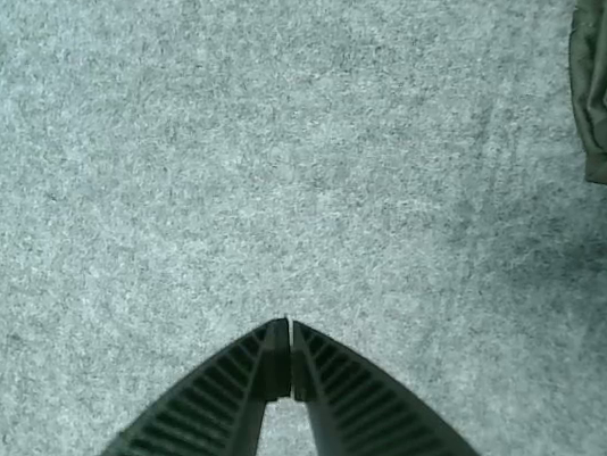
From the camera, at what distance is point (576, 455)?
183mm

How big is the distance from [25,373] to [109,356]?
58 millimetres

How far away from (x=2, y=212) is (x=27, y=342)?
0.075 meters

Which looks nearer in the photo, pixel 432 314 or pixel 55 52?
pixel 432 314

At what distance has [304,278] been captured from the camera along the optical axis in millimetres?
229

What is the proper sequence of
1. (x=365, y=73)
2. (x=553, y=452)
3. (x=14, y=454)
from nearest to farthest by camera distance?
1. (x=553, y=452)
2. (x=365, y=73)
3. (x=14, y=454)

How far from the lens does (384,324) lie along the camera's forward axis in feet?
0.702

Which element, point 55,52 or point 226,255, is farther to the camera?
point 55,52

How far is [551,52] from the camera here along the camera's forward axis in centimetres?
19.7

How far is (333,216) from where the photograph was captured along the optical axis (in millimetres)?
225

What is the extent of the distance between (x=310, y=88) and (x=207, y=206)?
0.074m

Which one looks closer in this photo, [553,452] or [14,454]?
[553,452]

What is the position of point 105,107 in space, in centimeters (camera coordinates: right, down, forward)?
(-10.4, -6.3, 27.5)

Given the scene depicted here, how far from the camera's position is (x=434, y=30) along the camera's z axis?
214 millimetres

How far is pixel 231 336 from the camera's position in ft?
0.787

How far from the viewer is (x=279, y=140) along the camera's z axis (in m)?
0.237

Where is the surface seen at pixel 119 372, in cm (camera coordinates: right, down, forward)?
(-9.3, 7.3, 26.1)

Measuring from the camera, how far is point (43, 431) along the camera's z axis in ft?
0.907

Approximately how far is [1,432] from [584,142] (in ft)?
1.060

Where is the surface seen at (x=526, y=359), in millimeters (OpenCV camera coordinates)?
(85, 50, 193)

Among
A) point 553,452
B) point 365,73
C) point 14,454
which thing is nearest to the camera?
point 553,452

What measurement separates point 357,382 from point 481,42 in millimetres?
159

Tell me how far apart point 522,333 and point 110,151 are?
0.215 m
